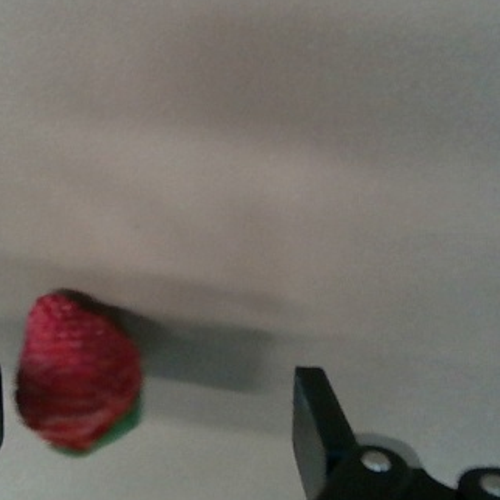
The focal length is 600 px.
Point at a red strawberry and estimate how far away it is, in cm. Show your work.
Position in the image: (81, 364)
Edges: (66, 447), (94, 301)
Span in the image = √((94 - 66)² + (447 - 301)²) = 149 px
True span ≈ 3.6 cm
Depth = focal length × true span / span in the image = 600 × 3.6 / 149 = 14.5 cm
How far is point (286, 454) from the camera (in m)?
0.177
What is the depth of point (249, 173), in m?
0.143
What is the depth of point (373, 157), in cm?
13.9
